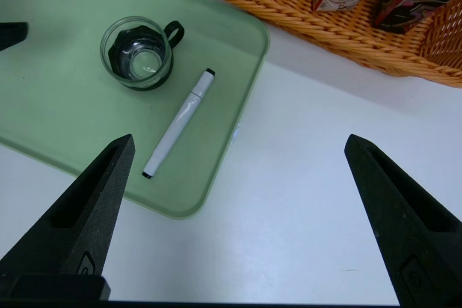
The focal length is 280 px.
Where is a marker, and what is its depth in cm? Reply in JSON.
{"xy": [196, 95], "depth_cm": 33.5}
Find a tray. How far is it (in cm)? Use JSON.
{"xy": [36, 99], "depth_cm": 35.1}
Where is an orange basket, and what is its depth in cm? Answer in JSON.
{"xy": [437, 54], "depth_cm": 32.0}
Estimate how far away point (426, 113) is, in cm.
35.0
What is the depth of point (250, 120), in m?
0.35
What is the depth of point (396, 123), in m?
0.35
